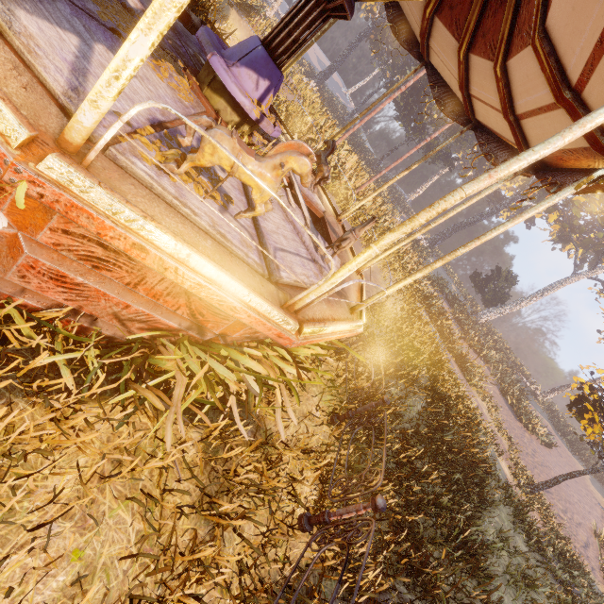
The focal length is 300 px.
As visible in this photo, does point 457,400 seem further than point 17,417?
Yes

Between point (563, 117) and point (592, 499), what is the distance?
28499 millimetres

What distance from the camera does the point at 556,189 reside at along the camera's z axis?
4.11m

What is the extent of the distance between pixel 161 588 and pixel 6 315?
2641 millimetres

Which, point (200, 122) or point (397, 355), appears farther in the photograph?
point (397, 355)

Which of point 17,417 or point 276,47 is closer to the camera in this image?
point 17,417

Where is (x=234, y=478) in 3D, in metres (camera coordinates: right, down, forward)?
(-0.75, 1.97, 3.36)

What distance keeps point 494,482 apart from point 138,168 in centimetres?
1085

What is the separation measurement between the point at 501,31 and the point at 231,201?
14.5ft

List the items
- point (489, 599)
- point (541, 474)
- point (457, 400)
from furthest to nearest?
point (541, 474) > point (457, 400) > point (489, 599)

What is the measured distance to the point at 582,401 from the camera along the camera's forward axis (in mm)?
11633

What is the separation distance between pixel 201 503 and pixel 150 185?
9.99 feet

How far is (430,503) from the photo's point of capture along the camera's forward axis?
19.2 ft

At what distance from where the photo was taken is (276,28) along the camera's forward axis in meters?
4.12

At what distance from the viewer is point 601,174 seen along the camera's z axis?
252cm

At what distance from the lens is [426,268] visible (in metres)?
4.08

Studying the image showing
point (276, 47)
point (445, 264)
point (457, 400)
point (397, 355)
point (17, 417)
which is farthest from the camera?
point (445, 264)

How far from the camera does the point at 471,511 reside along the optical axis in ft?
21.1

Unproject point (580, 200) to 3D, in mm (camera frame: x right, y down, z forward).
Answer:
(27559, -10026, 29844)

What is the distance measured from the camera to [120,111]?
7.86 ft

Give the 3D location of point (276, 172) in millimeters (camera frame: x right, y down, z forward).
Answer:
(-215, -1075, 2502)

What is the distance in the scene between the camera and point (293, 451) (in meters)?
4.45

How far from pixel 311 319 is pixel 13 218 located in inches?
98.0
